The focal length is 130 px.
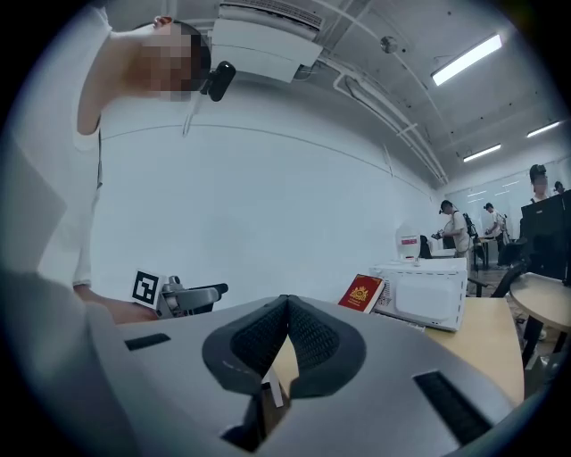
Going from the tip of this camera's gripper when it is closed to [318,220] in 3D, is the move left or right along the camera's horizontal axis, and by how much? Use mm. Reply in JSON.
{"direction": "right", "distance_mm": 258}

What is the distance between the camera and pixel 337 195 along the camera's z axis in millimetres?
1199

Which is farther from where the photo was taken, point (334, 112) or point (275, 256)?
point (334, 112)

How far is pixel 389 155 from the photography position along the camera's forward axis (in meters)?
1.870

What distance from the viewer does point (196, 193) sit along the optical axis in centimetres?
76.3

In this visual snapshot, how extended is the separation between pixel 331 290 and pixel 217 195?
1128mm

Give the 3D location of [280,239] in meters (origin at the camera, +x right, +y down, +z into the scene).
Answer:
(-0.052, 0.076, 0.931)

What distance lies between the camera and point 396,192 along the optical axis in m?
1.731

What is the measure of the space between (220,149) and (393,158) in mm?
2720

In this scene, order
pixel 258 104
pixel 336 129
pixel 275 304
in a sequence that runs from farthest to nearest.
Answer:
pixel 336 129, pixel 258 104, pixel 275 304

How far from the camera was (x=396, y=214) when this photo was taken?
162.4 centimetres

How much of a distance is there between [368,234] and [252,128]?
1499 millimetres

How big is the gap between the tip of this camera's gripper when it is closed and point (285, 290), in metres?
0.871

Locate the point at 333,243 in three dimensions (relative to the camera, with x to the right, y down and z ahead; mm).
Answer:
(381, 122, 1101)

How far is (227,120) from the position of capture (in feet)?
2.936

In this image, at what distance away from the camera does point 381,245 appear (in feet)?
4.500

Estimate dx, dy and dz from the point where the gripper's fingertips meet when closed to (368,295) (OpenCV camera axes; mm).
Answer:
(373, 252, 415)

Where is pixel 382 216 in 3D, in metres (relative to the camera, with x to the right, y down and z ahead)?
(1.154, -0.152, 1.453)

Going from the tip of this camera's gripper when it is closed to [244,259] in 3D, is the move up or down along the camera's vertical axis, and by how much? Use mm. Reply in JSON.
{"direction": "down", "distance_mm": 141}

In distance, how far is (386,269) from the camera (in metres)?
0.554

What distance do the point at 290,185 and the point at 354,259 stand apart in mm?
885

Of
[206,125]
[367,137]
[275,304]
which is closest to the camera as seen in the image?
[275,304]

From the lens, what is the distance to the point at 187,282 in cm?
67.4

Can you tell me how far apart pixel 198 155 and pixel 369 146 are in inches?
84.87

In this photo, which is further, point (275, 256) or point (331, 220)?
point (331, 220)

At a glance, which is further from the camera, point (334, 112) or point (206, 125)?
point (334, 112)

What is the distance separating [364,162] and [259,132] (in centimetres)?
132.1
